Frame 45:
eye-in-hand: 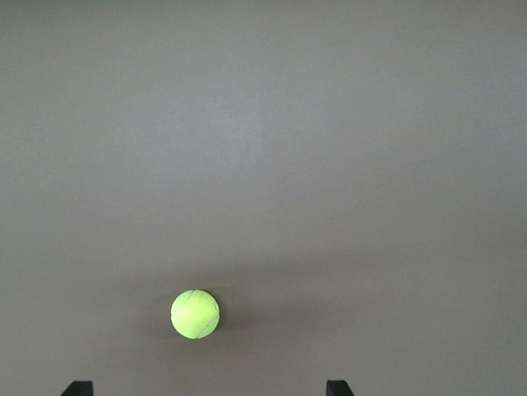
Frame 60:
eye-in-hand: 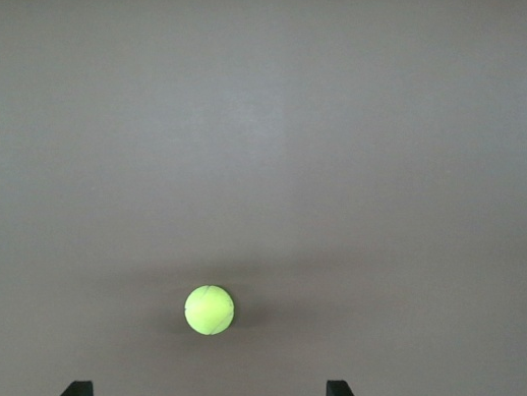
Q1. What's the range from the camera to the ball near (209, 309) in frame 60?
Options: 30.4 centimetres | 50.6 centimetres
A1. 50.6 centimetres

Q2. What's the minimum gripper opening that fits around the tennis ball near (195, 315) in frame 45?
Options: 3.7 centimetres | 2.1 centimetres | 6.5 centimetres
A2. 6.5 centimetres

